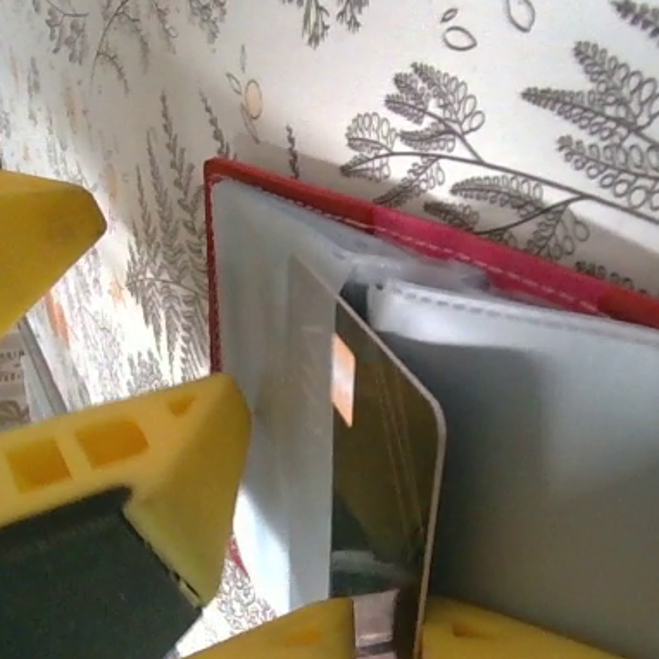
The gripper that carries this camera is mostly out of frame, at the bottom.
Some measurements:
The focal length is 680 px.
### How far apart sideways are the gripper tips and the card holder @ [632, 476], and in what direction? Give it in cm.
Right by 2.3 centimetres.

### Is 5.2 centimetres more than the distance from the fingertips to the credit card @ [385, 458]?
Yes.

